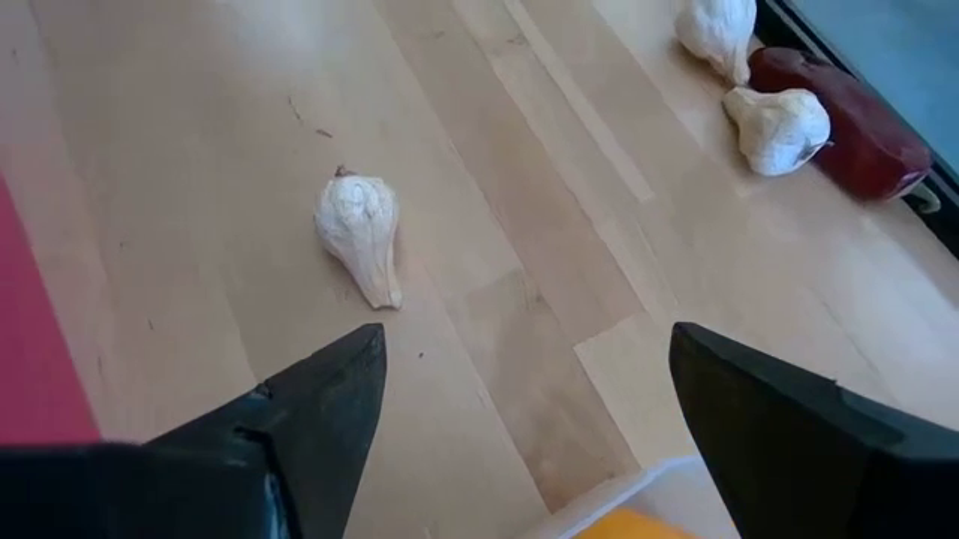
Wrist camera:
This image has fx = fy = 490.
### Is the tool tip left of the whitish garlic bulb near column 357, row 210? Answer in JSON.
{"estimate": false}

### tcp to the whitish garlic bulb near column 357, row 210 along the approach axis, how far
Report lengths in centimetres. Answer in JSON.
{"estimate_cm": 12.0}

